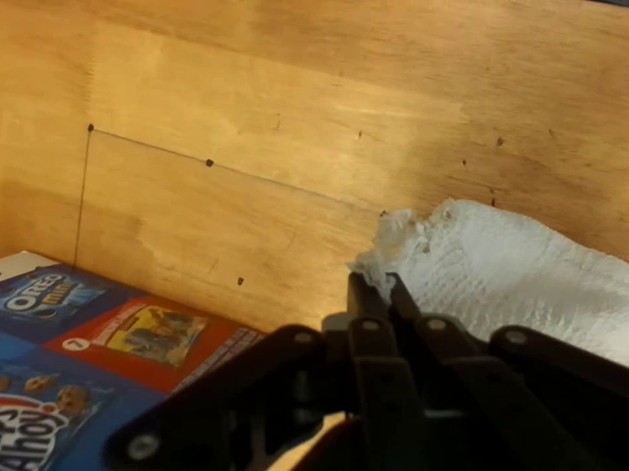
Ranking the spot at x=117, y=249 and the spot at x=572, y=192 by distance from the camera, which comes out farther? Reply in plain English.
That would be the spot at x=117, y=249.
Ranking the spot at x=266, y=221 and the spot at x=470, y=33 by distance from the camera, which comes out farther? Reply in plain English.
That would be the spot at x=266, y=221.
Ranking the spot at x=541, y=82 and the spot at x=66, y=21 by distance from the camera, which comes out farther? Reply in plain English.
That would be the spot at x=66, y=21.
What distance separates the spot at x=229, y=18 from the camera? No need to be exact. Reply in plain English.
Its depth is about 321mm.
